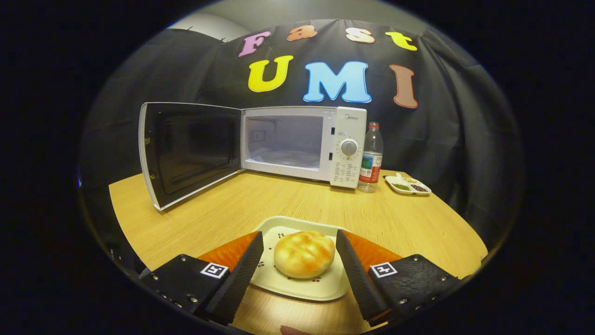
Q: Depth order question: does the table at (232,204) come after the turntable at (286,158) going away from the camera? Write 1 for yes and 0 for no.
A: 0
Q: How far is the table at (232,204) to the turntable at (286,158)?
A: 29.8 centimetres.
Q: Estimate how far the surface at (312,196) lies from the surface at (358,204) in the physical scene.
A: 11.8 centimetres.
